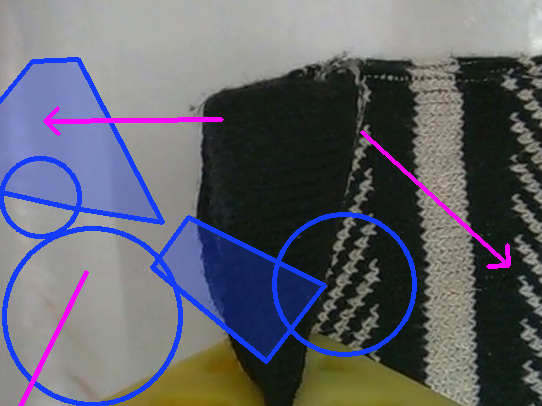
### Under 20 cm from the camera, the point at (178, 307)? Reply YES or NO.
YES

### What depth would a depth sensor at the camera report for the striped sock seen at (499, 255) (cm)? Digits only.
11.2

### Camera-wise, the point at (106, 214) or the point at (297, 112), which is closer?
point at (297, 112)

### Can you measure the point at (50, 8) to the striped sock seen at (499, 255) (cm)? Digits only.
10.5

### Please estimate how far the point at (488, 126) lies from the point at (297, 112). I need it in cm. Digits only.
5.4

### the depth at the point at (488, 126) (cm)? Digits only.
11.2

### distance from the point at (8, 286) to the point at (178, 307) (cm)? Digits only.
3.5

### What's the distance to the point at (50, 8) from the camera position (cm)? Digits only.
11.1

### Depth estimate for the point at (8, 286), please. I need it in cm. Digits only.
11.2

